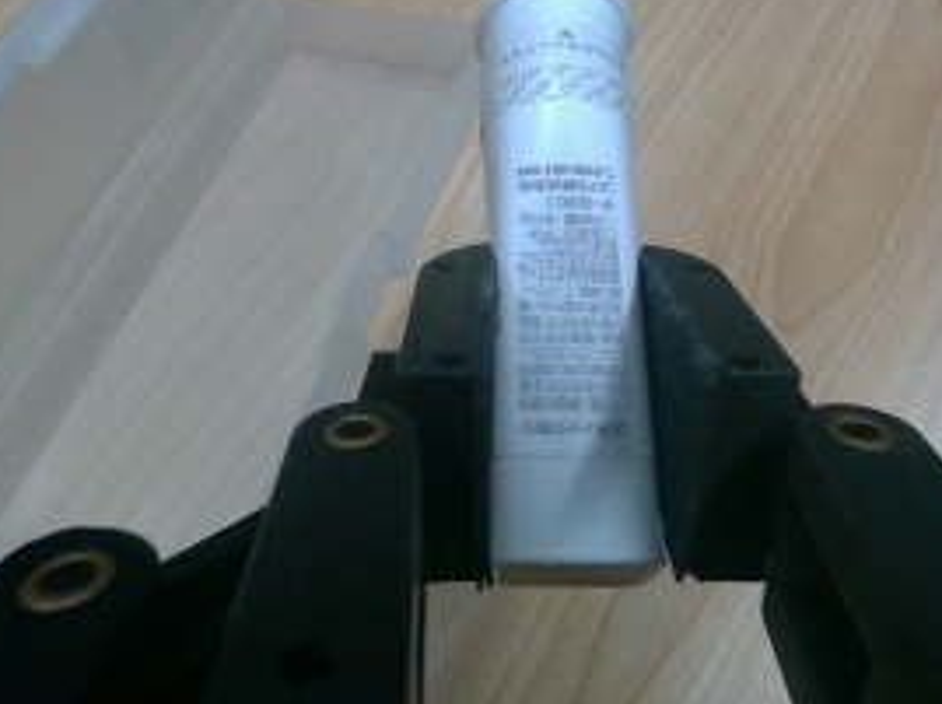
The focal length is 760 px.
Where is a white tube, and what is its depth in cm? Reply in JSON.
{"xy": [558, 201], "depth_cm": 9.9}
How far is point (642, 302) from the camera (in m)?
0.10
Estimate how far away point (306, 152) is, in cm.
22.3
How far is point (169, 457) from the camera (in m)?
0.18
